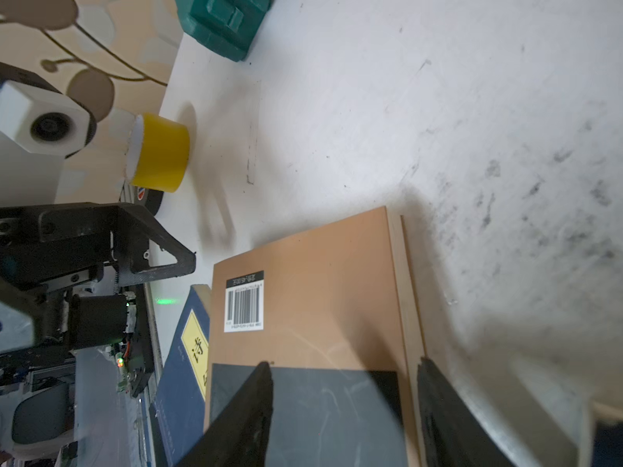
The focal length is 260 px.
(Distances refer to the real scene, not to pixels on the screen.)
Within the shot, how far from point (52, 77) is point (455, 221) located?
0.645 m

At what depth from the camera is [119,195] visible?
0.641 meters

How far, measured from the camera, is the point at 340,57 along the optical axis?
0.528 ft

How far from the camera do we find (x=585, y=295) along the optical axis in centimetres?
7.5

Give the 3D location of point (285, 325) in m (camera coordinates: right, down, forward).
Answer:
(-0.012, 0.044, 0.138)

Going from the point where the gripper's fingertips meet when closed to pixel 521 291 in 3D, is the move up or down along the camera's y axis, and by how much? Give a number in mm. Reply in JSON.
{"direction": "up", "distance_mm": 29}

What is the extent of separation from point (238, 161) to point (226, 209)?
0.044 meters

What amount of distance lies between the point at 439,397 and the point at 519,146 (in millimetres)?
88

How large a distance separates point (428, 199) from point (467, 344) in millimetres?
59

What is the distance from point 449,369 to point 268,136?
191mm

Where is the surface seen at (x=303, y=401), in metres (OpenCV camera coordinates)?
(-0.003, 0.072, 0.123)

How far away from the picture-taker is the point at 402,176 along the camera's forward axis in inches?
4.94

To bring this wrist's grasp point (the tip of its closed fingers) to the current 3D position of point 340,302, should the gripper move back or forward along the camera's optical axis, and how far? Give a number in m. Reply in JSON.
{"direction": "forward", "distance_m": 0.020}

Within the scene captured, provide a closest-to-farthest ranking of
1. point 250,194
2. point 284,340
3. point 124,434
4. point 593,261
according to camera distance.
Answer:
point 593,261 < point 284,340 < point 250,194 < point 124,434

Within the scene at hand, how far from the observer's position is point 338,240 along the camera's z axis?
121mm

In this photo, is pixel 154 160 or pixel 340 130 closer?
pixel 340 130

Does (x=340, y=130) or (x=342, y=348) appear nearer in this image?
(x=342, y=348)

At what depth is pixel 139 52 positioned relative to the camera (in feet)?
1.615

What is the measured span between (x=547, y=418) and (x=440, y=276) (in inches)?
2.12

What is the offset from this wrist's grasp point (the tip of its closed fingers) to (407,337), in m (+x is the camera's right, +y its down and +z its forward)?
(0.026, -0.012, 0.001)

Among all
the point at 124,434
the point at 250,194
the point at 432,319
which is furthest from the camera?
the point at 124,434

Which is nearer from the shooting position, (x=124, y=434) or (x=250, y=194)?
(x=250, y=194)

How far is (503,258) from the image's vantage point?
9.3 cm

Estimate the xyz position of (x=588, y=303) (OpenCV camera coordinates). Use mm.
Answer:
(89, 21, 74)

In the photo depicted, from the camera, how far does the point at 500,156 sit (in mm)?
96

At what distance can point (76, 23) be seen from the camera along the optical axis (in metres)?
0.440

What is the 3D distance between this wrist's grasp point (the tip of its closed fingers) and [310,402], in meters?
0.035
